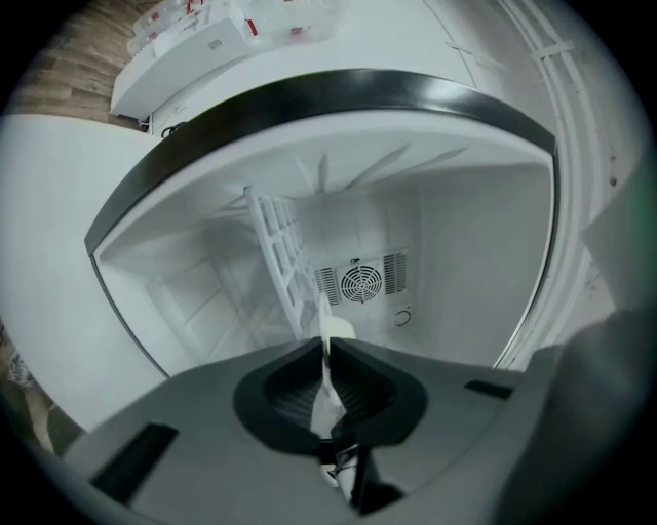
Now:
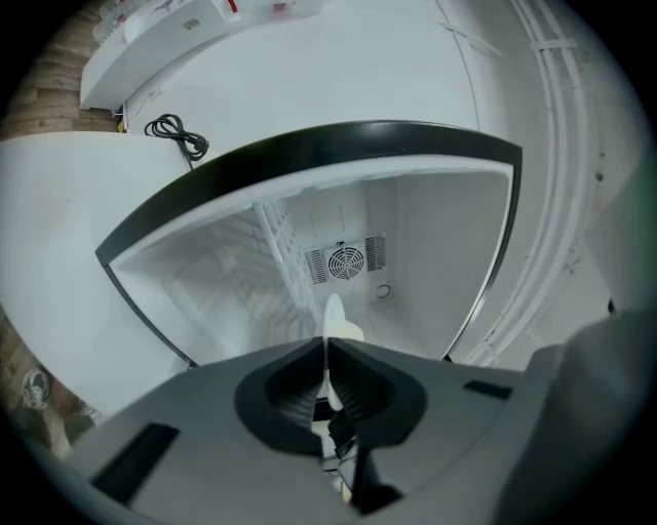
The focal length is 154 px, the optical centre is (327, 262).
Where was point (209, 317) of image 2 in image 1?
[199, 333]
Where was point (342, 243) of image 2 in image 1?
[357, 261]
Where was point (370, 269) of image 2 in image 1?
[388, 291]
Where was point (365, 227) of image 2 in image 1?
[384, 243]
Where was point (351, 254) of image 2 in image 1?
[367, 274]
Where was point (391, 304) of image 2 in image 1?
[411, 332]
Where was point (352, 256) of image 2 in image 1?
[368, 276]
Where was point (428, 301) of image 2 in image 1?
[457, 330]
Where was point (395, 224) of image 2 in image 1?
[417, 240]
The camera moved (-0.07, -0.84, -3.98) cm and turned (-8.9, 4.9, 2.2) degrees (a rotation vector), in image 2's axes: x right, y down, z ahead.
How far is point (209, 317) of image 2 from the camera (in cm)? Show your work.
Match in image 1: (199, 333)
Lens distortion: too large to triangulate
Depth ≈ 21.0 cm
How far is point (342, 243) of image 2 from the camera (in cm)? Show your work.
Match in image 1: (357, 261)
Lens distortion: small
Without the rotation = (357, 261) rotated by (8.9, -4.9, -2.2) degrees = (343, 236)
Disparity in y = 236 - 243 = -7 px, too small to triangulate
Depth ≈ 32.5 cm
